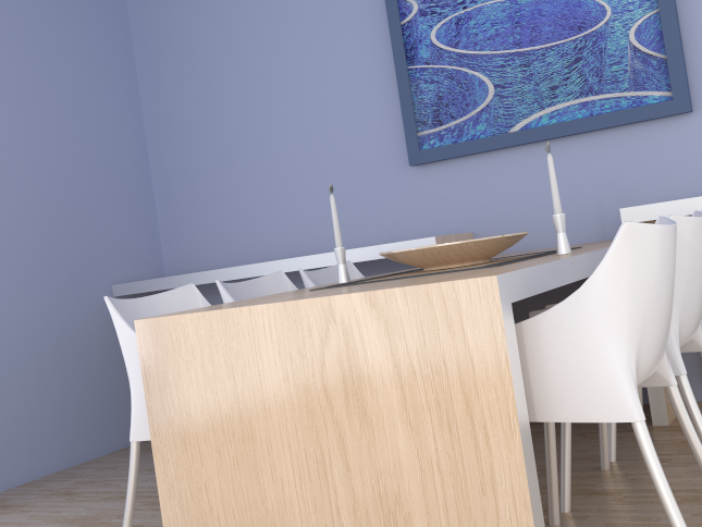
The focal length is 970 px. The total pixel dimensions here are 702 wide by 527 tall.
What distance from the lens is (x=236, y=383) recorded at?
94.4 inches

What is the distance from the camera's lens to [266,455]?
237cm

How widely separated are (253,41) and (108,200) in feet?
3.73

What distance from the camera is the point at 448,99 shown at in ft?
14.7

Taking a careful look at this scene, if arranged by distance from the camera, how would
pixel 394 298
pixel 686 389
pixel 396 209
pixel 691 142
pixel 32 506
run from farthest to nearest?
pixel 396 209
pixel 691 142
pixel 32 506
pixel 686 389
pixel 394 298

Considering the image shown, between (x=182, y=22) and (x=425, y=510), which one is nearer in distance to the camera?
(x=425, y=510)

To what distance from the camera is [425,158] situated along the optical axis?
4.56m

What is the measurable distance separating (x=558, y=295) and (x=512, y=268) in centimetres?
211

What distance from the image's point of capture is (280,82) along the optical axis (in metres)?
4.97

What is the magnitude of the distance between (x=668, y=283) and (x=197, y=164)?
3420 mm

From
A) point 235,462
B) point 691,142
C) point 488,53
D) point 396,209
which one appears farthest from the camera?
point 396,209

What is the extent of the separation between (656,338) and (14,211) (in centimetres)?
319

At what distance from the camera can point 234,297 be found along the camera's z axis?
345cm

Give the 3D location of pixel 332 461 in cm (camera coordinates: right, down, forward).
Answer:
(-4, 47, 229)

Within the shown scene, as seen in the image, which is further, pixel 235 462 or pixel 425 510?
pixel 235 462

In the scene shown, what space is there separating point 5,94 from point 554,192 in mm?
2773

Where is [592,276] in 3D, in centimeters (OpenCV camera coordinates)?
(52, 3, 215)

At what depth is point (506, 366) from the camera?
208 centimetres

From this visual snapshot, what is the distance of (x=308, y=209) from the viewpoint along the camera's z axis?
494cm

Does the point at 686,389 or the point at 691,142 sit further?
the point at 691,142

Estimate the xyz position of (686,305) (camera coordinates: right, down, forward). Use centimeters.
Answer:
(91, 11, 272)

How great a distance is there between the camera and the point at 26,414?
4.36 m

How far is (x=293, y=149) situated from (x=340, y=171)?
294 mm
